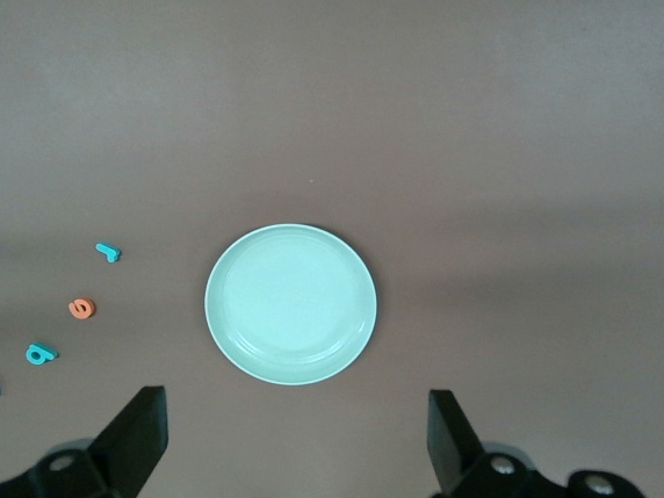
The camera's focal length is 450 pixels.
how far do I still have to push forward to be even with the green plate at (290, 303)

37.0 cm

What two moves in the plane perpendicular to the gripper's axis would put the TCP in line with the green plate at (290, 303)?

3.4 cm to the left, 6.4 cm down

